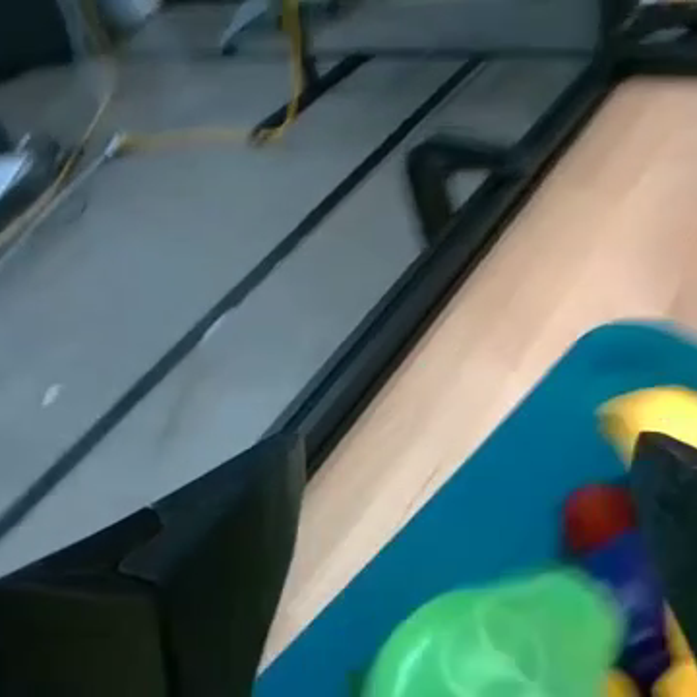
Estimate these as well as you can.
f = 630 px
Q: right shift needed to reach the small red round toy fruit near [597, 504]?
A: yes
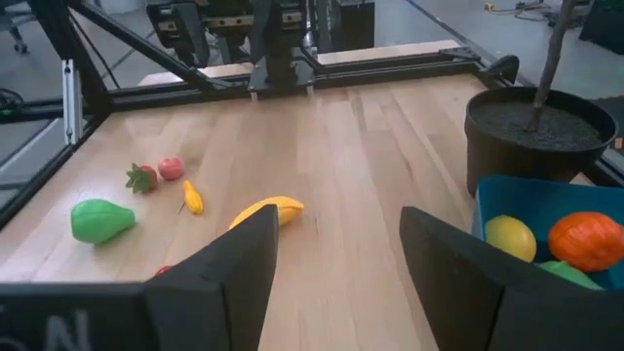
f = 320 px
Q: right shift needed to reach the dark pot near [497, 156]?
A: yes
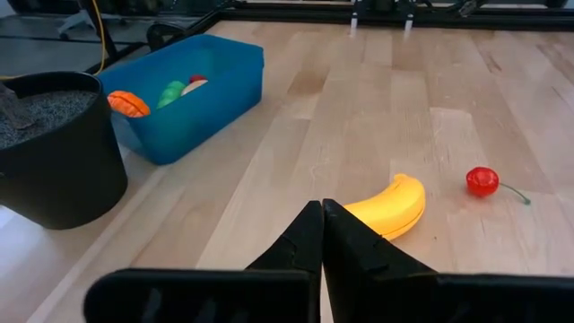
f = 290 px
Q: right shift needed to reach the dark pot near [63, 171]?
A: no
